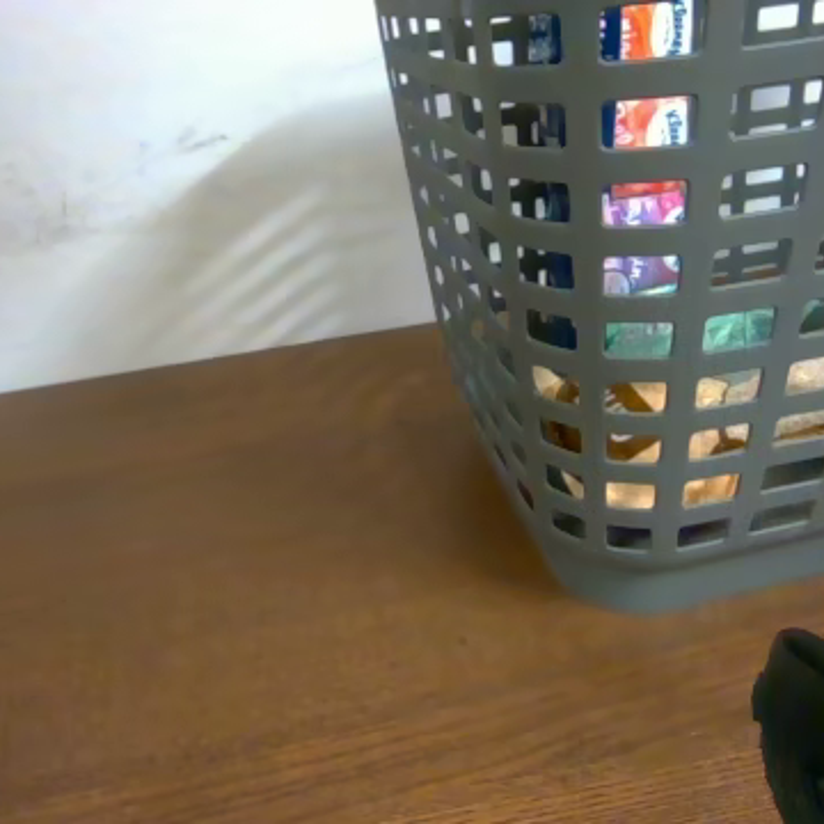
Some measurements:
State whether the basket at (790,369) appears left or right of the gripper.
Right.
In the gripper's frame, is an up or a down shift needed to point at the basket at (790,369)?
Down.
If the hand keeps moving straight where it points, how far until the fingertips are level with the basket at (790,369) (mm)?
160 mm.
